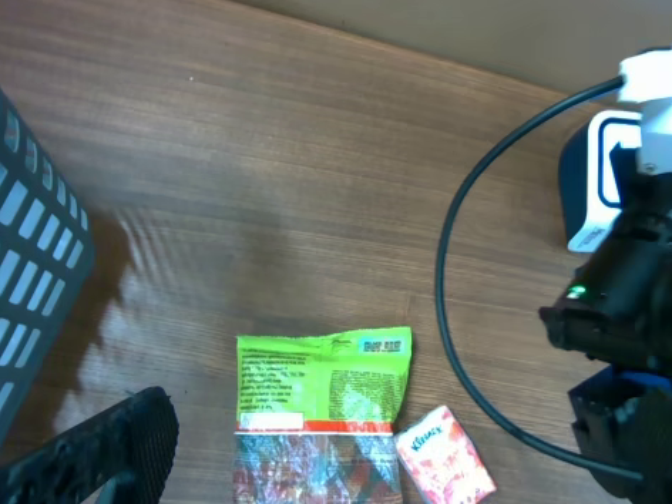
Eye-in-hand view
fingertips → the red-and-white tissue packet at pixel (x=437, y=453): 11 inches
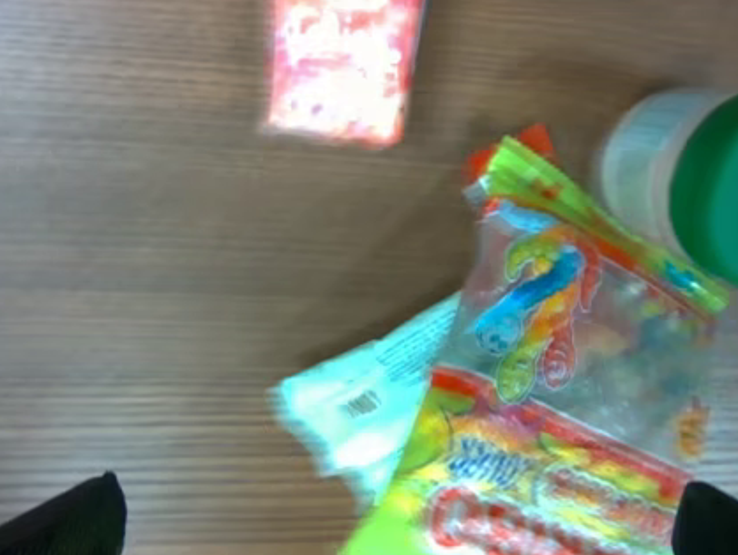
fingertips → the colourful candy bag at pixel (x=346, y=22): 7 inches
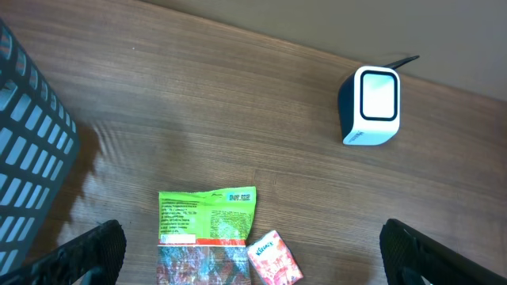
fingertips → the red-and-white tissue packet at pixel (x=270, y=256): 11 inches
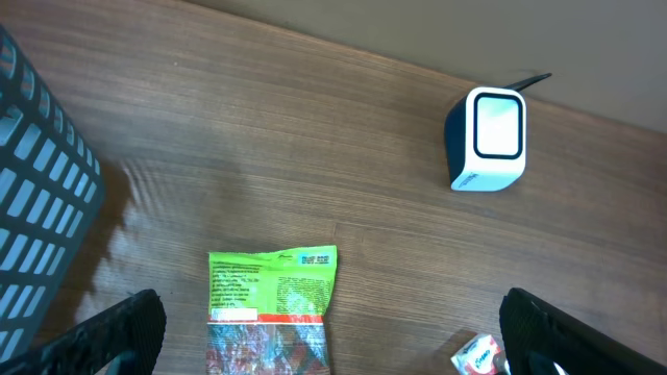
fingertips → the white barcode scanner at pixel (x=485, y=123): 16 inches
